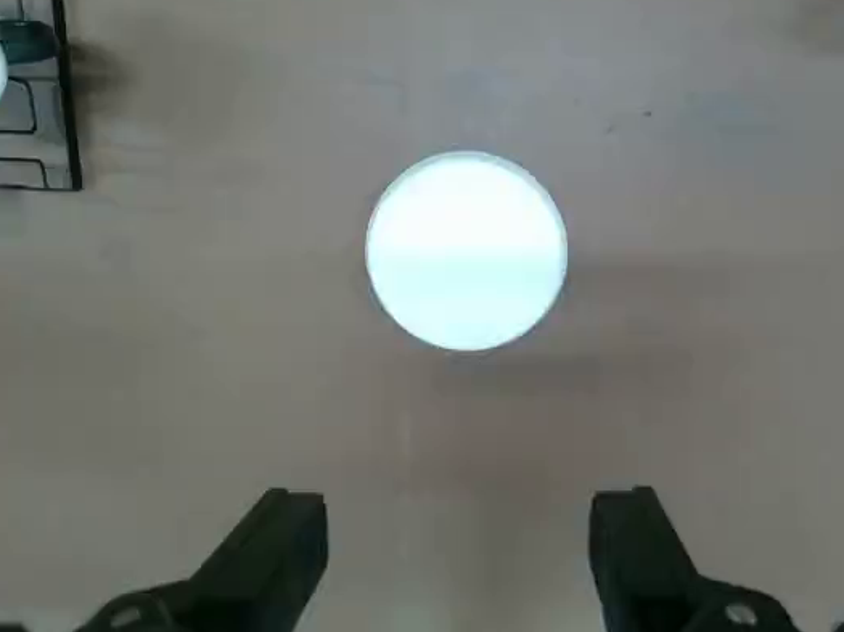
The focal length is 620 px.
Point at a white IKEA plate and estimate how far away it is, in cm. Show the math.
Position in the image: (467, 250)
Edges: (365, 251), (566, 251)
Size in pixels = 566 - 365 = 201 px
True size ~ 17.6 cm
Distance = focal length * true size / size in pixels = 620 * 17.6 / 201 = 54.3 cm
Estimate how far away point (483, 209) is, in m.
0.532
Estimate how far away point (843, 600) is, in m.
0.647
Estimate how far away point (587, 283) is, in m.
0.572
